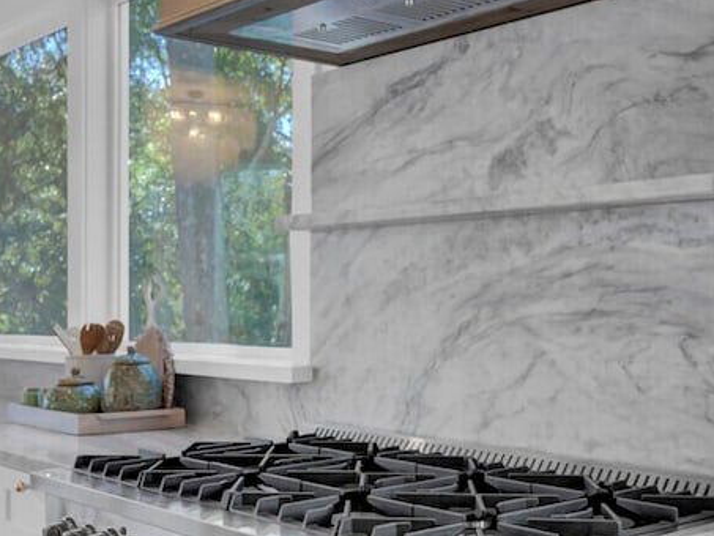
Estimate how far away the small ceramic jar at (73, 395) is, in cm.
314.1
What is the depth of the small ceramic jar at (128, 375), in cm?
314.5
